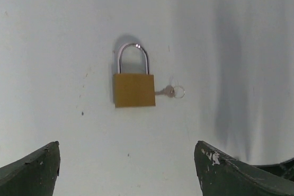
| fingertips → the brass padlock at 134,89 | 20.0 centimeters |
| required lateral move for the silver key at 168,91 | right |
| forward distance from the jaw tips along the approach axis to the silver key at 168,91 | 20.3 centimeters |
